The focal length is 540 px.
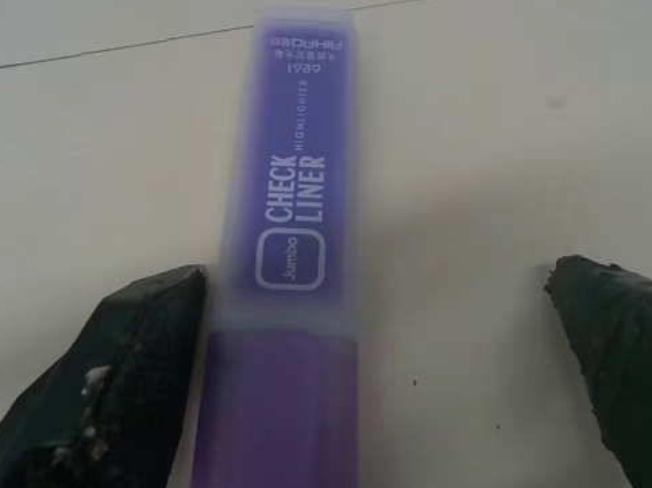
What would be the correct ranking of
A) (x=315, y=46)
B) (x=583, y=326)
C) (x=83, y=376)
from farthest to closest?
(x=315, y=46) → (x=583, y=326) → (x=83, y=376)

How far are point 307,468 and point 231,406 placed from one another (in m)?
0.01

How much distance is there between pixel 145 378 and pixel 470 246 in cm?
7.5

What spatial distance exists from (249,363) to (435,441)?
1.52 inches

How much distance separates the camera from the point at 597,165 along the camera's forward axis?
0.419 ft

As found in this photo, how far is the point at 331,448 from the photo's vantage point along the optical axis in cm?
8.3

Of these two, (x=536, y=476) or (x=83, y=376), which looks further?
(x=536, y=476)

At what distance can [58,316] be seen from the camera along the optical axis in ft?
0.36

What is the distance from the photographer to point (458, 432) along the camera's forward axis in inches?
3.91

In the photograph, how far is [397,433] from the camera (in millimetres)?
101

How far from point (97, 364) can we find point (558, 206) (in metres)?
0.10

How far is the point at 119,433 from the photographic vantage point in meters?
0.06

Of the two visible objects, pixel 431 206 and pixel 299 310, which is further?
pixel 431 206

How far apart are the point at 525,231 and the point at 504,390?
0.04 m

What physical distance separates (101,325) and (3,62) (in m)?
0.11

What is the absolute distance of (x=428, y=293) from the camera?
113 millimetres

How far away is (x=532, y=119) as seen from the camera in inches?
5.32

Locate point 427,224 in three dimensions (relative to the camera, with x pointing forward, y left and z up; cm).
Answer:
(12.1, -2.3, 0.5)

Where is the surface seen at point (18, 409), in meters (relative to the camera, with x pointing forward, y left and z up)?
(0.061, 0.035, -0.019)

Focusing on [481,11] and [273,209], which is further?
[481,11]

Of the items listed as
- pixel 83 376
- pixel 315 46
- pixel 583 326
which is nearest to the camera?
pixel 83 376

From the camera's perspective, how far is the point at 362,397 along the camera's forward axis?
0.10 meters

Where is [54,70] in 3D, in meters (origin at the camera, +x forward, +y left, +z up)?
(0.138, 0.070, 0.045)
